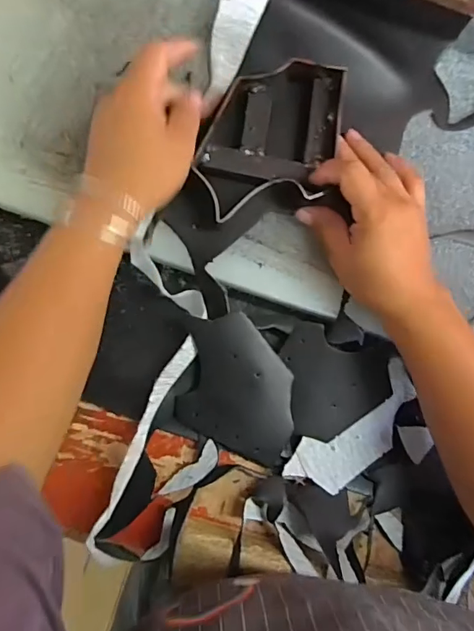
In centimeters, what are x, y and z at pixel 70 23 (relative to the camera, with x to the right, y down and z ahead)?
(-13.8, -24.2, 39.5)

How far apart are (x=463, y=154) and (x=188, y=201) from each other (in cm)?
24.3

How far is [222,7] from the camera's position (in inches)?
14.76

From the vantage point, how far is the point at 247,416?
0.402 meters

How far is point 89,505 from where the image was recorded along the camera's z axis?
0.396 m

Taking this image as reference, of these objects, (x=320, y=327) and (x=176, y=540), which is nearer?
(x=176, y=540)

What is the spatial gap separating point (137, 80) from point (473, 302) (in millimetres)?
322

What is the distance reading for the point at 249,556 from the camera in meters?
0.366

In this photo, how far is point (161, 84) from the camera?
1.074 feet

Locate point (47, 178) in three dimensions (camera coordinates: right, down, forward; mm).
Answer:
(-155, -112, 386)

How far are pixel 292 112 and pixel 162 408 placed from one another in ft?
0.905

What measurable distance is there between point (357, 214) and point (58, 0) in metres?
0.306

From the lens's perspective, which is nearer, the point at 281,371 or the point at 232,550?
the point at 232,550

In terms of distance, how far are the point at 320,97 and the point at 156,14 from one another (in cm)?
15.6

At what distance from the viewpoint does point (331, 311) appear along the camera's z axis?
1.308 ft

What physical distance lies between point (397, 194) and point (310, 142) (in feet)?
0.269

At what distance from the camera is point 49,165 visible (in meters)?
0.387

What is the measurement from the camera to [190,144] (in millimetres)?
344

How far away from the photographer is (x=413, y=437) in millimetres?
425

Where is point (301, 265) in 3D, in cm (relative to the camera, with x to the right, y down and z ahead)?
(5.5, -4.3, 40.1)

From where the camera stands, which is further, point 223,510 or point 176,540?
point 223,510
